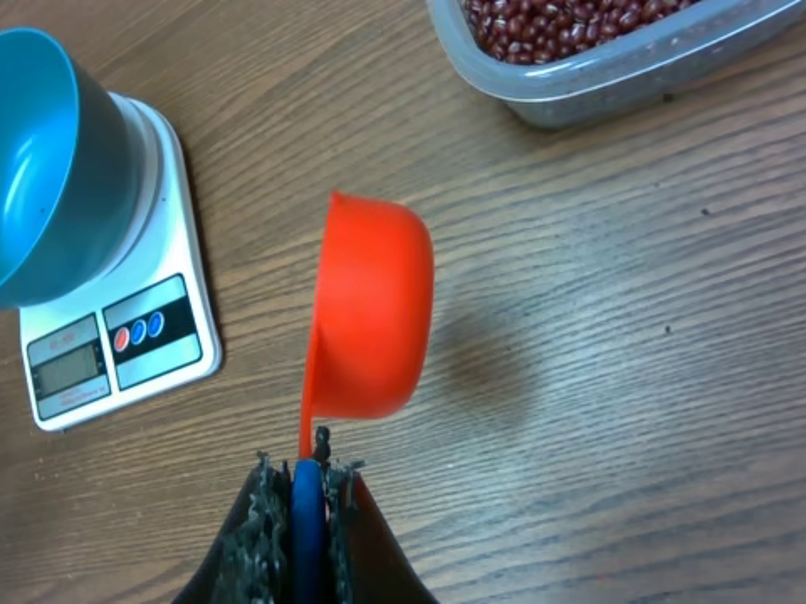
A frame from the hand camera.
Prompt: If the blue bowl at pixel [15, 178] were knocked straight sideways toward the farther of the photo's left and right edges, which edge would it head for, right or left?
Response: right

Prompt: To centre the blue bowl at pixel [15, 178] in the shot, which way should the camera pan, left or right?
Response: left

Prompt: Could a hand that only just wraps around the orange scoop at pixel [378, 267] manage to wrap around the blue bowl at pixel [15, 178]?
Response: no

